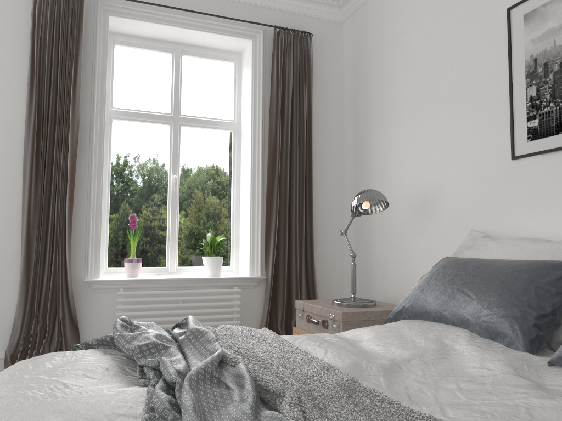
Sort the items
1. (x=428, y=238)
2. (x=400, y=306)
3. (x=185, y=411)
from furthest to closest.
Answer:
(x=428, y=238) > (x=400, y=306) > (x=185, y=411)

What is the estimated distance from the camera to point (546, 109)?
2.33m

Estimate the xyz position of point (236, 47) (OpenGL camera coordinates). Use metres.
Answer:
(-0.38, 1.39, -4.16)

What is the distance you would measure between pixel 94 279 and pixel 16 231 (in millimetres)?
600

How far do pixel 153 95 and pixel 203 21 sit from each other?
2.35 ft

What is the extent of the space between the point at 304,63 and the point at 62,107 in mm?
1899

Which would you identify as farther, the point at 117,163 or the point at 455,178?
the point at 117,163

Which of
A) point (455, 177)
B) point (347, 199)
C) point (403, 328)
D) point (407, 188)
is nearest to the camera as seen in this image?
point (403, 328)

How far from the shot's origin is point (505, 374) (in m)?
1.39

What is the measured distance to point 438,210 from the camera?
304 cm

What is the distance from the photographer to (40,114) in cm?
330

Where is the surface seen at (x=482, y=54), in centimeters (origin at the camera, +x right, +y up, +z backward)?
(113, 88, -274)

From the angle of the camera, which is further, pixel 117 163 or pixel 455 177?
pixel 117 163

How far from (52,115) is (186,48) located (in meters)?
1.30

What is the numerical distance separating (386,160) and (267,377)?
2650 mm

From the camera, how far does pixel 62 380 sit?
1.40 m

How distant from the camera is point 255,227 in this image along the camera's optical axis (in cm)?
389

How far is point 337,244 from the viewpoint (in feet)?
13.5

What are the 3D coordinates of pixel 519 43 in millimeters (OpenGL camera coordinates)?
(1223, 857, -2495)

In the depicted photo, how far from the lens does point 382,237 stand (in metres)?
3.61

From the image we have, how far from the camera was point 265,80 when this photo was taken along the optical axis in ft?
13.1

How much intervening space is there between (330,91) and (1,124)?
8.29 ft
